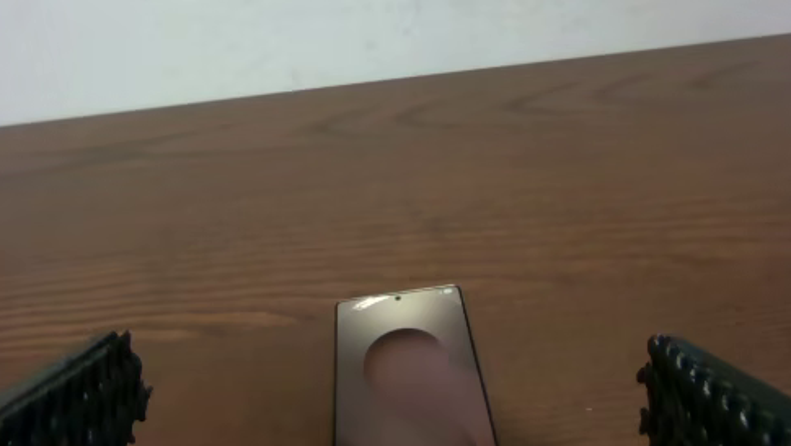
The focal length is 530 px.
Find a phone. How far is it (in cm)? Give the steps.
Pixel: (413, 410)
Opposite edges: (335, 377), (481, 377)
Size in the image = 481 - 335 = 146 px
Actual size ≈ 7.8 cm
Distance = focal length · actual size / size in the image = 530 · 7.8 / 146 = 28.3 cm
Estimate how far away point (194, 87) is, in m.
0.59
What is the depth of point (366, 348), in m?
0.30
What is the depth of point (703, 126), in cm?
47.0
